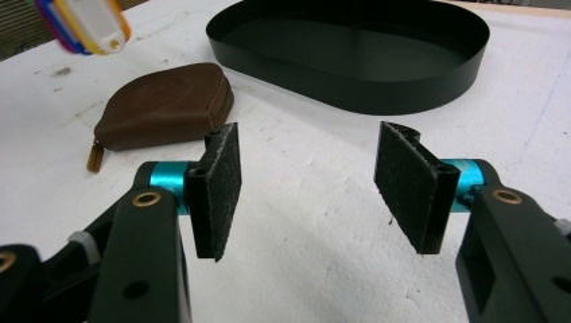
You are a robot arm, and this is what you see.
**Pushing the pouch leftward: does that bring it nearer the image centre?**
no

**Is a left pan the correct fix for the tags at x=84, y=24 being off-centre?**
yes

